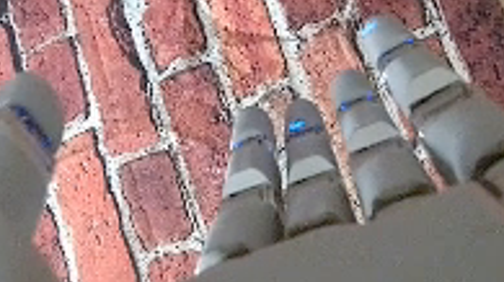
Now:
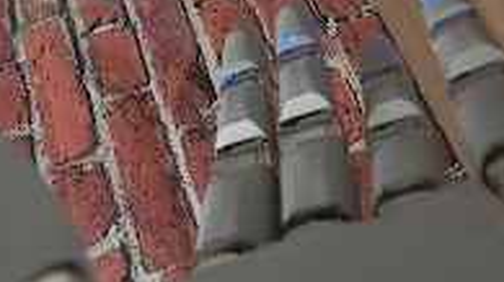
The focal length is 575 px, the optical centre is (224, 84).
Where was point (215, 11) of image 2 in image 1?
out of view
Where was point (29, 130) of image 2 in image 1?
out of view
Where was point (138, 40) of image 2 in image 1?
out of view
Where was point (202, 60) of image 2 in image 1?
out of view
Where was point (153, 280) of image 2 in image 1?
out of view
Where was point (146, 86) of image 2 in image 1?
out of view
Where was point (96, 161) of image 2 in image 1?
out of view
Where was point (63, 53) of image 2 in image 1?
out of view
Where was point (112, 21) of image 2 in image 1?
out of view
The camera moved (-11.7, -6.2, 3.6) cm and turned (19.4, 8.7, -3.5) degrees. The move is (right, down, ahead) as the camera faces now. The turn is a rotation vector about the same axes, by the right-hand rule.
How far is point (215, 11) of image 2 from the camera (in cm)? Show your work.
Match in image 1: out of view, so can't triangulate
Depth ≈ 69.8 cm
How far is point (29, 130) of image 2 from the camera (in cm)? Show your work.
Match in image 1: out of view, so can't triangulate
Depth ≈ 63.6 cm
